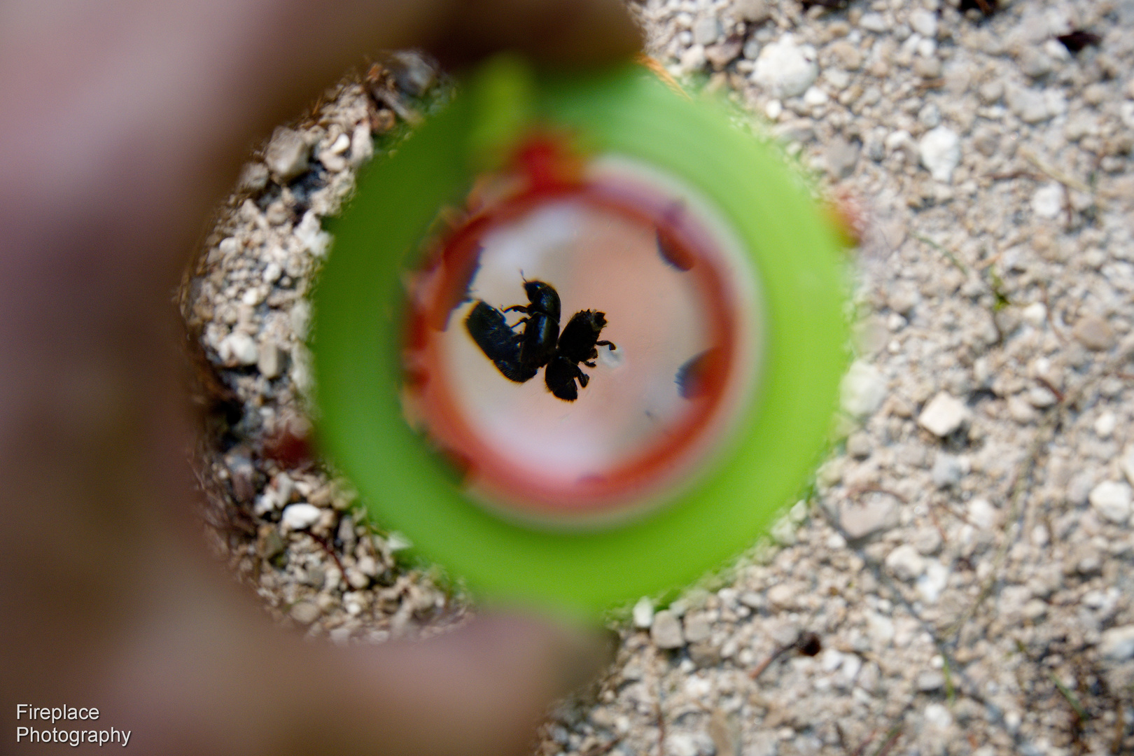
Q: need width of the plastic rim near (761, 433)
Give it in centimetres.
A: Roughly 5.5 cm.
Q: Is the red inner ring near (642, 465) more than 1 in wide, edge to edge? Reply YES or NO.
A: YES
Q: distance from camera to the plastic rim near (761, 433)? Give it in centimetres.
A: Depth: 9.8 cm.
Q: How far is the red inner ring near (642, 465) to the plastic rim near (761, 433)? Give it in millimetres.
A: Somewhere around 14 mm.
